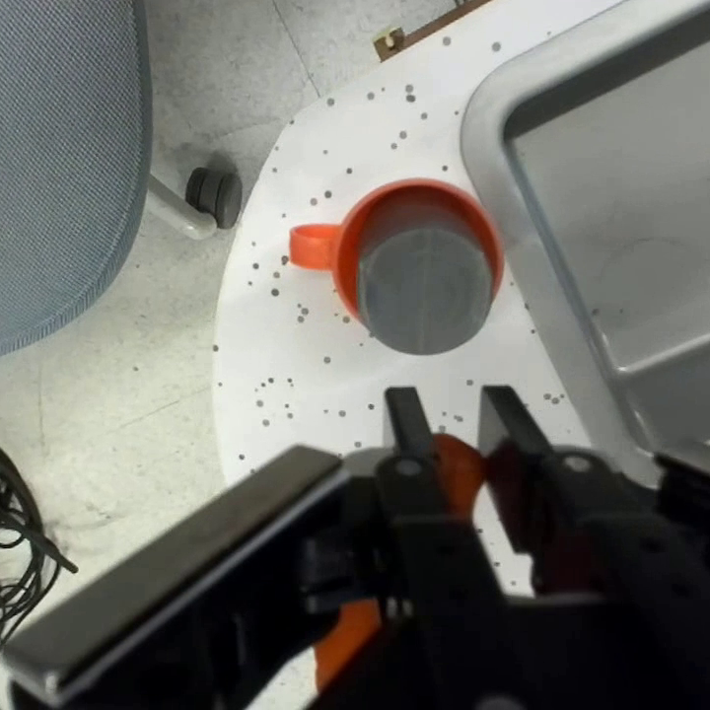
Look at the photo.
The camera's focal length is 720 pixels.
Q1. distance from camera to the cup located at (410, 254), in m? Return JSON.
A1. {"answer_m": 0.216}

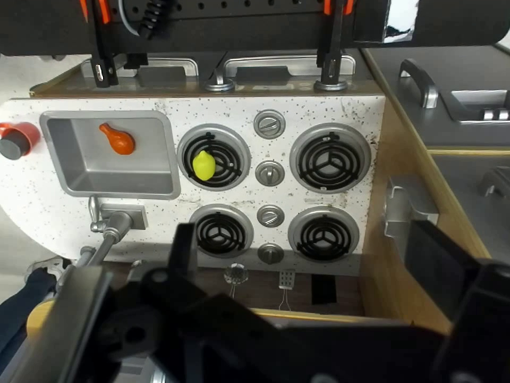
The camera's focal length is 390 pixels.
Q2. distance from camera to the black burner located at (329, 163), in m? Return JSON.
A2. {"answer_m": 0.650}

